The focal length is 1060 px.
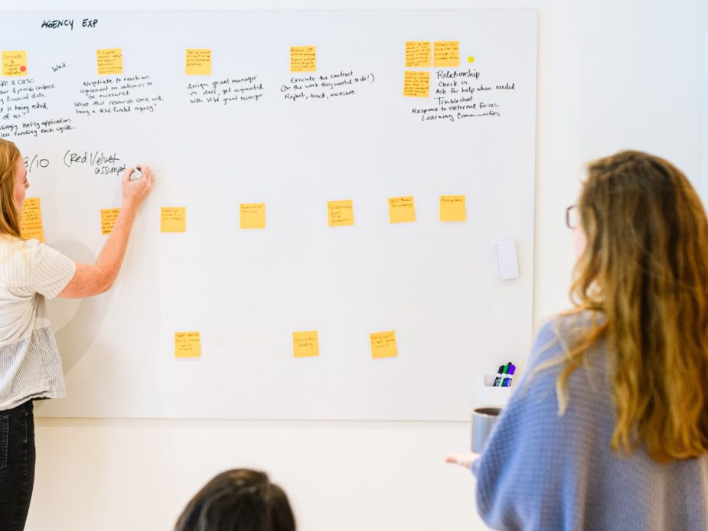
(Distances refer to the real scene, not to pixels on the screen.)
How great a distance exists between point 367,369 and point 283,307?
31 cm

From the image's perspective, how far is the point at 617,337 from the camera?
153cm

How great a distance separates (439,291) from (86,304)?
1.03 meters

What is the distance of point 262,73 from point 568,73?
2.87 feet

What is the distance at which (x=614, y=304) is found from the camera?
1537mm

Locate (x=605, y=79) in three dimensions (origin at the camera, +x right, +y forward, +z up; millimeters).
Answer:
(705, 3202, 526)

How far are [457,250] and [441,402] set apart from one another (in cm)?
44

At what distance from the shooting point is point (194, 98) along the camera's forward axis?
10.1 feet

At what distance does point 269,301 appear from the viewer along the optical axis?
3089 mm

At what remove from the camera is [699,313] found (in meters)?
1.55

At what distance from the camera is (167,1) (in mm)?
3077

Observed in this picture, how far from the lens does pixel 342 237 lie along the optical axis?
311cm

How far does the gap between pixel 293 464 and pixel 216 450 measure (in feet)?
0.76

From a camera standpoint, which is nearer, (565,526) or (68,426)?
(565,526)

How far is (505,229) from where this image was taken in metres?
3.16

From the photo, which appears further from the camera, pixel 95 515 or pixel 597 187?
pixel 95 515

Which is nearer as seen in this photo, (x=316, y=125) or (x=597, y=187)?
(x=597, y=187)

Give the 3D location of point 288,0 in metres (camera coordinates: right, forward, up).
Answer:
(-0.20, 3.11, 0.76)

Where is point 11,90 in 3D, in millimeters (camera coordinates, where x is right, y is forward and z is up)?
(-993, 3005, 510)

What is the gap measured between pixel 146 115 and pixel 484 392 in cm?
125

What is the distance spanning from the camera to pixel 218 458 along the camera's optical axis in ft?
10.1
